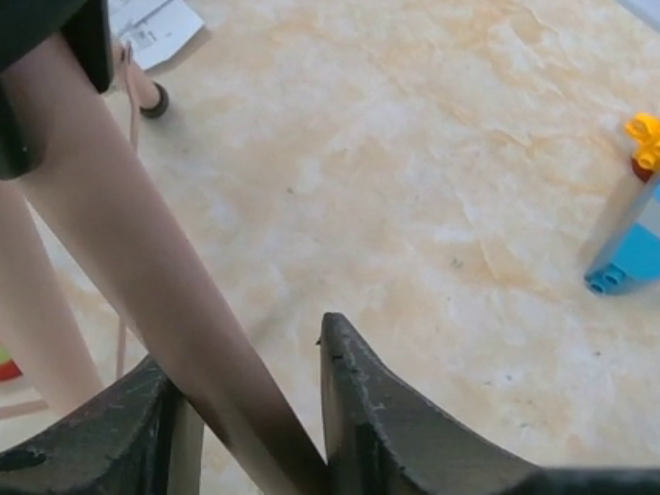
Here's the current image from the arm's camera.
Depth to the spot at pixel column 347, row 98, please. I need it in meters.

0.414 m

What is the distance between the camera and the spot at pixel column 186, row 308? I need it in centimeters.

9.5 cm

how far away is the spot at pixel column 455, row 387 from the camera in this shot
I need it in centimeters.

34.3 cm

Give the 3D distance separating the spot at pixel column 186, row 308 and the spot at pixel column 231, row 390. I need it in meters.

0.017 m

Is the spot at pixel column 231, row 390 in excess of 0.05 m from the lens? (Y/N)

Y

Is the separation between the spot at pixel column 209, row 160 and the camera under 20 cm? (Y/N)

N

